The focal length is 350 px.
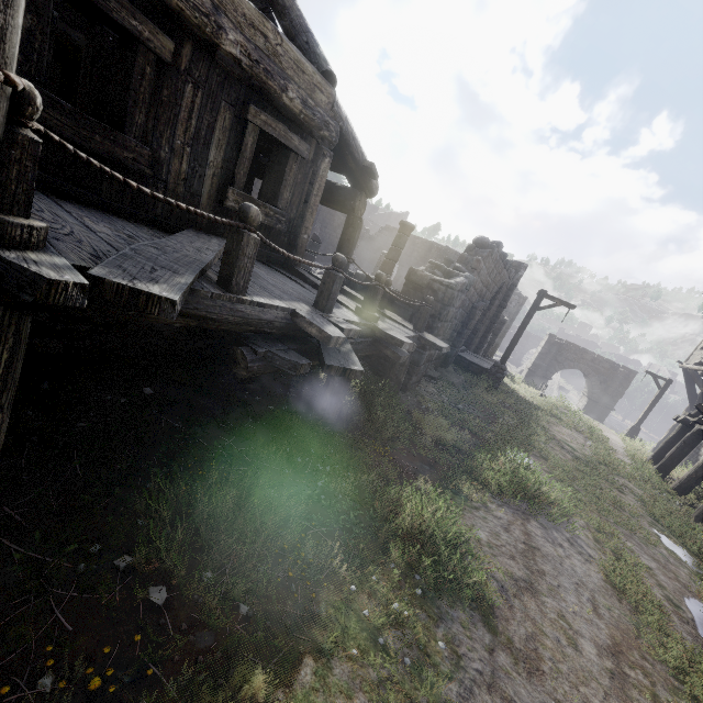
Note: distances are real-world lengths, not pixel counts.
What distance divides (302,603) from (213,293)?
2.75m

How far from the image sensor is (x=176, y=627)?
249cm

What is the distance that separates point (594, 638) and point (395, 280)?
3867 centimetres

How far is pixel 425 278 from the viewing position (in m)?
9.32

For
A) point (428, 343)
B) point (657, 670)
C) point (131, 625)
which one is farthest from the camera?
point (428, 343)

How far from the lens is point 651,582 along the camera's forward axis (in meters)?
5.48

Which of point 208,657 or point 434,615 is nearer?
point 208,657

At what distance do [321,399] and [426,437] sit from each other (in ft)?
7.88

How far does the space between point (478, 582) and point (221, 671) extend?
271cm

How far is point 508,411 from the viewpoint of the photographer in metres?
13.2

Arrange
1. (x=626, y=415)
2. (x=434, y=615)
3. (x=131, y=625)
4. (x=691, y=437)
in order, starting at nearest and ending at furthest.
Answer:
(x=131, y=625)
(x=434, y=615)
(x=691, y=437)
(x=626, y=415)

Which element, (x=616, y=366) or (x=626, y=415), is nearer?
(x=616, y=366)

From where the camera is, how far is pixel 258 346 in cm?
369

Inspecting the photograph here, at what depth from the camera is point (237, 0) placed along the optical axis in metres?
4.20

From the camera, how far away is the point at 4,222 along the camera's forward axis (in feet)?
5.85

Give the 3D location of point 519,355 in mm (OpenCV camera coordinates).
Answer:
(29621, 680, 62156)

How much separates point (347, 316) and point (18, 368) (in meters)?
3.65

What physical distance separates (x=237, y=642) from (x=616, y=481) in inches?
445

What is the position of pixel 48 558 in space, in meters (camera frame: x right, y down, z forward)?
(-2.18, 1.49, 2.54)

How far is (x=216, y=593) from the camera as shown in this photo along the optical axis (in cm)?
263

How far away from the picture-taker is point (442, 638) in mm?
3084

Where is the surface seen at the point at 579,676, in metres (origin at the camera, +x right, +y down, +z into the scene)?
(2.16, 3.08, 3.33)

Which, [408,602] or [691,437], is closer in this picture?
[408,602]
